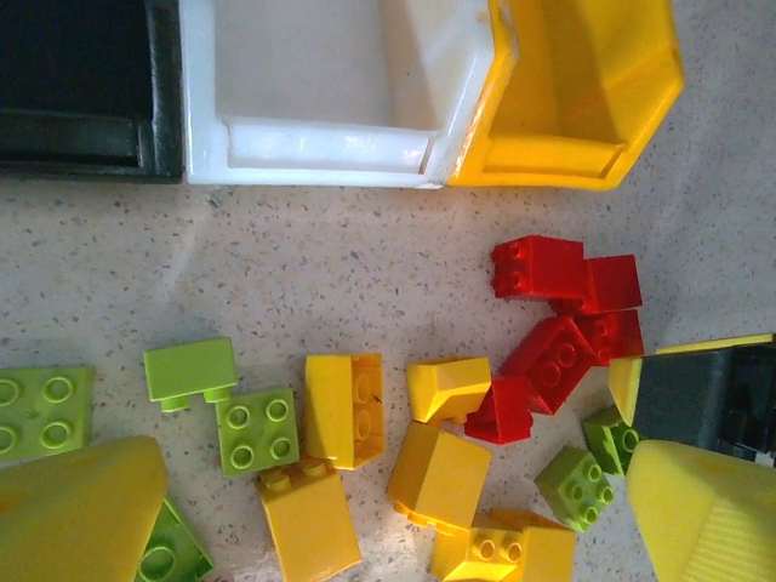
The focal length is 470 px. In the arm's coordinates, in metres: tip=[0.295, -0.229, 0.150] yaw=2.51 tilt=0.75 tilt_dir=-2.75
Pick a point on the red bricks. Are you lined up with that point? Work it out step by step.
Red bricks: pixel (564, 327)
Where the gripper would land if it went straight down: (274, 409)
Gap right in the image ≈ 0.160 m
Gap up in the image ≈ 0.039 m
Image right, in the arm's axes = (cos(yaw), sin(yaw)) = (cos(2.51), sin(2.51)) = (-0.807, 0.590)
Image up, in the arm's axes = (-sin(yaw), cos(yaw)) = (-0.590, -0.807)
Move = gap right * image right + gap up * image up = 0.160 * (-0.807, 0.590) + 0.039 * (-0.590, -0.807) = (-0.152, 0.063) m
Goal = tip + move = (0.295, -0.229) + (-0.152, 0.063) = (0.143, -0.166) m
Length of the move = sqrt((-0.152)^2 + 0.063^2) = 0.165 m
Lined up (within 0.02 m)? 0.165 >= 0.02, so no
